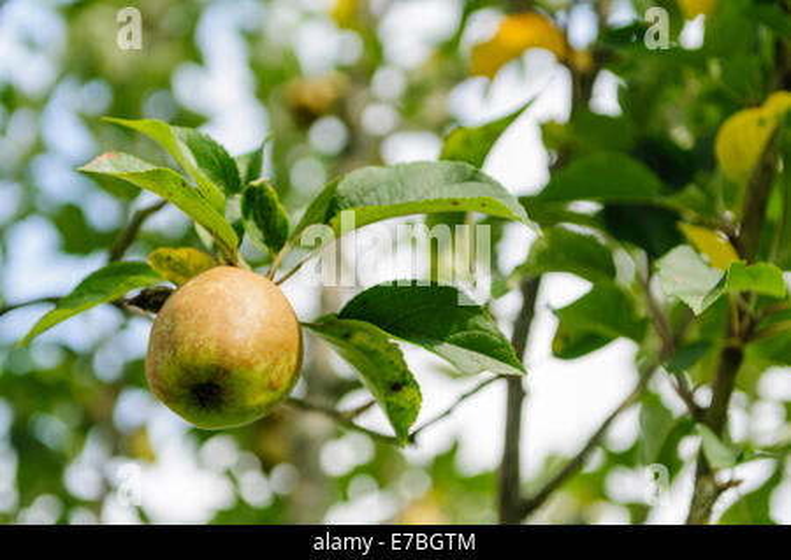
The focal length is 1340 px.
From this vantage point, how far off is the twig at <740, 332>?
64 cm
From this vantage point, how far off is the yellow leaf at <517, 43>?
82 cm
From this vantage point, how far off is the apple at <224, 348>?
51 cm
